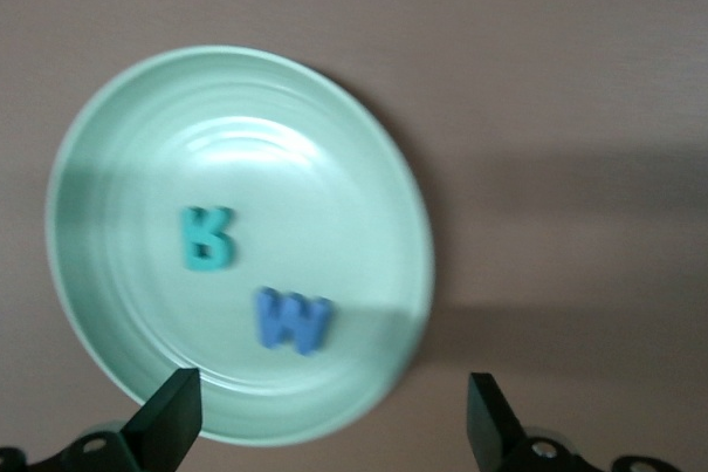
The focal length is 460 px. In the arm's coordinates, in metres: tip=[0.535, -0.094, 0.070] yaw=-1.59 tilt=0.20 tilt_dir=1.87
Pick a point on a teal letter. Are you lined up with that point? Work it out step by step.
Teal letter: at (208, 247)
Going straight down, the gripper lands at: (368, 326)
Offset right in the picture ≈ -0.087 m
Offset up in the picture ≈ 0.038 m
Picture right, in the arm's axes = (cos(yaw), sin(yaw)) = (cos(-1.59), sin(-1.59)) = (-0.019, -1.000)
Picture up, in the arm's axes = (-sin(yaw), cos(yaw)) = (1.000, -0.019)
Move = offset right * picture right + offset up * picture up = -0.087 * (-0.019, -1.000) + 0.038 * (1.000, -0.019) = (0.040, 0.086) m
New position = tip + move = (0.535, -0.094) + (0.040, 0.086) = (0.575, -0.008) m
Length of the move = sqrt(0.040^2 + 0.086^2) = 0.095 m
Lined up (within 0.02 m)? 0.095 >= 0.02, so no
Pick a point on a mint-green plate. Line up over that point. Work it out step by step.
Mint-green plate: at (241, 130)
Going straight down, the gripper lands at: (368, 326)
Offset right in the picture ≈ -0.063 m
Offset up in the picture ≈ 0.099 m
Picture right, in the arm's axes = (cos(yaw), sin(yaw)) = (cos(-1.59), sin(-1.59)) = (-0.019, -1.000)
Picture up, in the arm's axes = (-sin(yaw), cos(yaw)) = (1.000, -0.019)
Move = offset right * picture right + offset up * picture up = -0.063 * (-0.019, -1.000) + 0.099 * (1.000, -0.019) = (0.100, 0.061) m
New position = tip + move = (0.535, -0.094) + (0.100, 0.061) = (0.635, -0.033) m
Length of the move = sqrt(0.100^2 + 0.061^2) = 0.117 m
Already lined up (within 0.02 m)? 0.117 >= 0.02, so no
